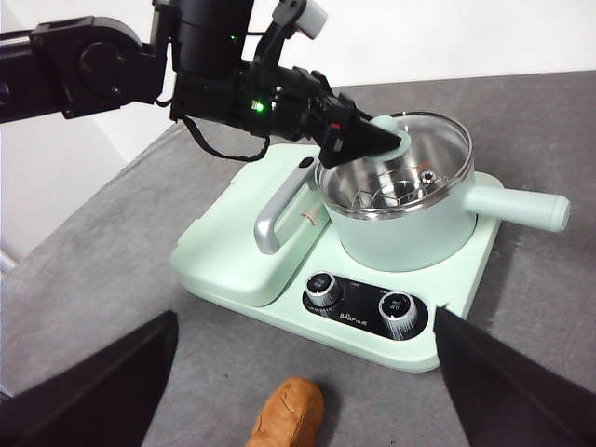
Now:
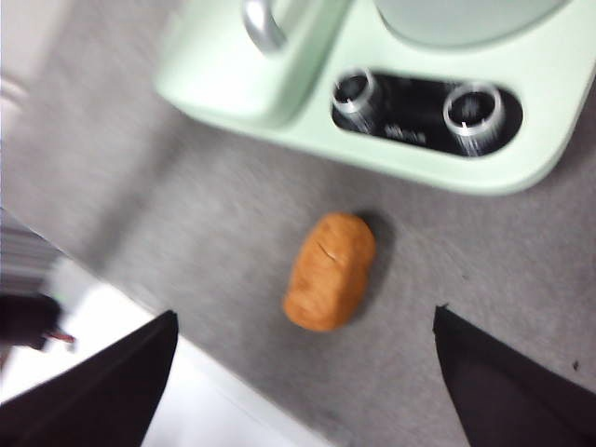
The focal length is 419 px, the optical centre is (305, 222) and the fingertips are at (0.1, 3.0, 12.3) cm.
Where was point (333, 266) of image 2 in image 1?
[290, 417]
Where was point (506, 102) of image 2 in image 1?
[417, 304]
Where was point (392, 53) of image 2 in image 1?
[348, 266]
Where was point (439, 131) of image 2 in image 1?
[375, 320]
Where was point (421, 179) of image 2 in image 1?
[360, 352]
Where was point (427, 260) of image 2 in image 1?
[364, 427]
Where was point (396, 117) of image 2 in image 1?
[347, 307]
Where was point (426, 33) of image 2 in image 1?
[371, 257]
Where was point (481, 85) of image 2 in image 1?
[403, 292]
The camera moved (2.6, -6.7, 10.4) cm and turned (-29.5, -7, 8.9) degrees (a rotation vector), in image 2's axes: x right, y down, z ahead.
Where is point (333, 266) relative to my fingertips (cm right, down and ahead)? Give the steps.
Same point in image 1: (290, 417)
Lens distortion: small
With the camera's turn undone = (290, 417) rotated by (29.5, 7, -8.9) degrees = (353, 186)
Disparity in y = 186 - 266 = -80 px
Pixels from centre = 186 - 222 = -36 px
Depth = (focal length * move down - pixels from centre * move ahead) / disparity = (419 * (-6.7) - (-36) * 10.4) / (-80) = (-2807.3 - (-374.4)) / (-80) = -2432.9 / (-80) = 30.4 cm
Right of the camera = (x - centre x) * depth / focal length = (333 - 305) * 30.4 / 419 = 2.0 cm
Down from the camera = (y - centre y) * depth / focal length = (266 - 222) * 30.4 / 419 = 3.2 cm
From the fingertips = (right, down, depth) - fingertips = (2.0, 3.2, 30.4) - (0.1, 3.0, 12.3) = (1.9, 0.2, 18.1) cm
If I closed now, would that point be between the fingertips? no
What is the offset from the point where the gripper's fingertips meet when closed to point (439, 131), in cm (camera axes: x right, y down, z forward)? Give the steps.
Same point in image 1: (375, 320)
Lens distortion: small
With the camera's turn undone = (375, 320) rotated by (29.5, 7, -8.9) degrees = (430, 82)
Disparity in y = 82 - 131 = -49 px
Pixels from centre = 82 - 222 = -140 px
Depth = (focal length * move down - pixels from centre * move ahead) / disparity = (419 * (-6.7) - (-140) * 10.4) / (-49) = (-2807.3 - (-1456)) / (-49) = -1351.3 / (-49) = 27.6 cm
Right of the camera ~ 8.7 cm
Down from the camera ~ -5.9 cm
From the fingertips = (right, down, depth) - fingertips = (8.7, -5.9, 27.6) - (0.1, 3.0, 12.3) = (8.6, -8.9, 15.3) cm
If I closed now, would that point be between the fingertips? no
